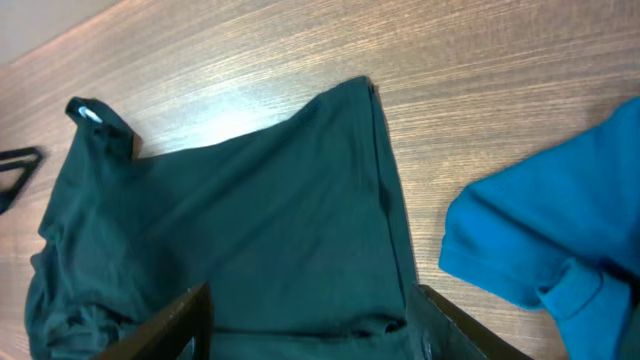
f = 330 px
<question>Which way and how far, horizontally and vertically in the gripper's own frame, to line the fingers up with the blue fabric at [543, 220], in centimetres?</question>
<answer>Right: 16.4 centimetres; down: 5.4 centimetres.</answer>
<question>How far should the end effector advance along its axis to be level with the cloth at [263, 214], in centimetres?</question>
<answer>About 23.0 centimetres.</answer>
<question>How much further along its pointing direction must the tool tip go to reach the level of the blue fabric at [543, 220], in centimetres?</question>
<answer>About 13.0 centimetres.</answer>
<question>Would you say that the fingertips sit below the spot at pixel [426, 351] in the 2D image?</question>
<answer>No.</answer>
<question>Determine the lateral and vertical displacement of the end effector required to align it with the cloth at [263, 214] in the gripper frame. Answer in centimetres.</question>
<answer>Left: 5.9 centimetres; down: 10.9 centimetres.</answer>
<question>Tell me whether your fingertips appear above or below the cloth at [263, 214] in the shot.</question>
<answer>Below.</answer>
